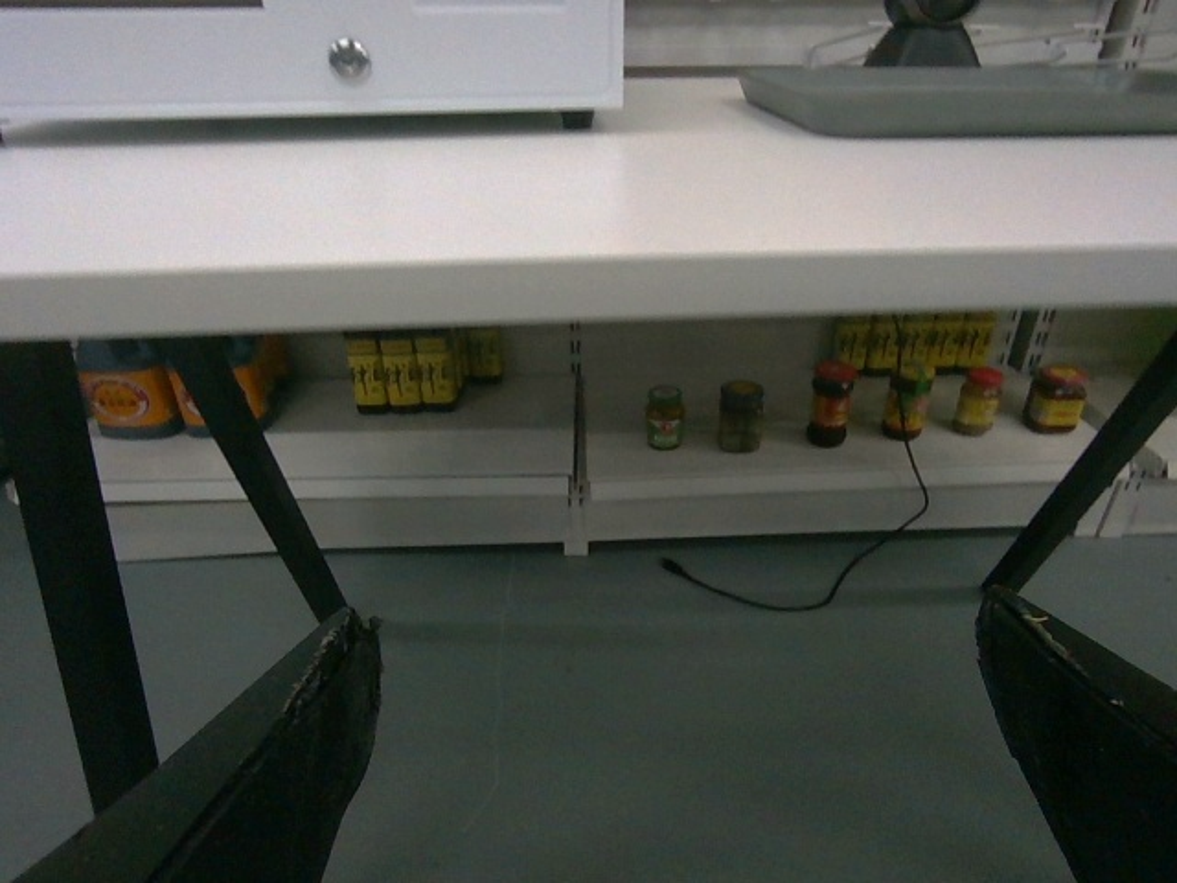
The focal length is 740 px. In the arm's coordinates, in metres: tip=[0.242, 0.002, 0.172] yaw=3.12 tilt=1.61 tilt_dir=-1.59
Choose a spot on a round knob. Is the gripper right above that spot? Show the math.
Round knob: pixel (350, 59)
Going straight down, the gripper lands: below the picture
Error right in the picture ≈ -0.141 m
Error up in the picture ≈ 0.366 m
Picture right, in the arm's axes = (cos(yaw), sin(yaw)) = (cos(3.12), sin(3.12)) = (-1.000, 0.022)
Picture up, in the arm's axes = (-sin(yaw), cos(yaw)) = (-0.022, -1.000)
Move = error right × picture right + error up × picture up = -0.141 × (-1.000, 0.022) + 0.366 × (-0.022, -1.000) = (0.133, -0.369) m
Target = tip + move = (0.242, 0.002) + (0.133, -0.369) = (0.375, -0.367) m
Length of the move = √(0.133² + (-0.369)²) = 0.392 m
Lined up (within 0.02 m)? 0.392 ≥ 0.02, so no
